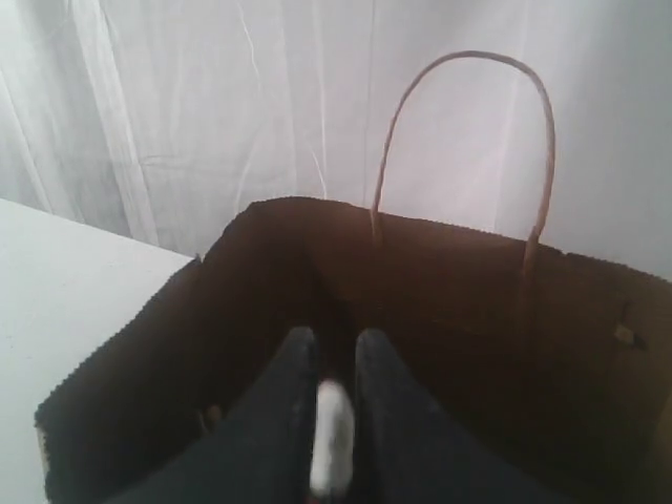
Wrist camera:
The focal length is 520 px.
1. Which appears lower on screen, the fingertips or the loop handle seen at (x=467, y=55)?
the fingertips
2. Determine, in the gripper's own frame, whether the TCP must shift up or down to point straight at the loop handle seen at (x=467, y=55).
up
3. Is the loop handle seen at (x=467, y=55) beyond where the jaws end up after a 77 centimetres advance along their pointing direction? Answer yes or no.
no
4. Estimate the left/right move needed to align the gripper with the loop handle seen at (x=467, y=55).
right by 13.3 centimetres
